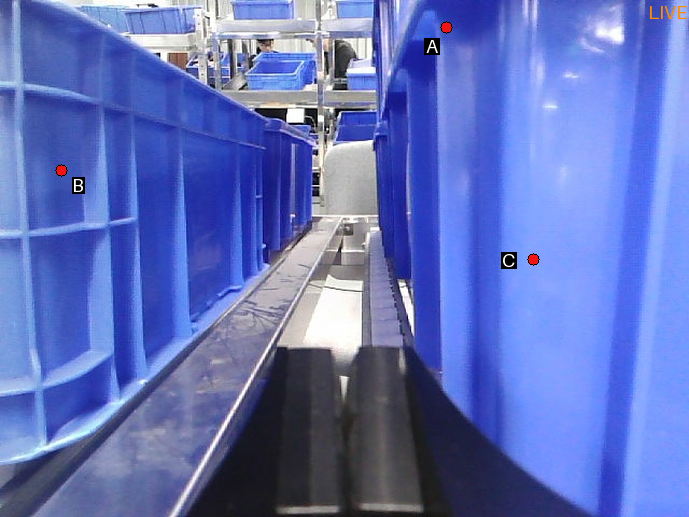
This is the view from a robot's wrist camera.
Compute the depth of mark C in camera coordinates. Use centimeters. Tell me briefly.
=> I'd say 14.1 cm.
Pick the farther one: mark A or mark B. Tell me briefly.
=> Mark B is the more distant one.
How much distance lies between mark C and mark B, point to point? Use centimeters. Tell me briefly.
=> 17.9 cm or so.
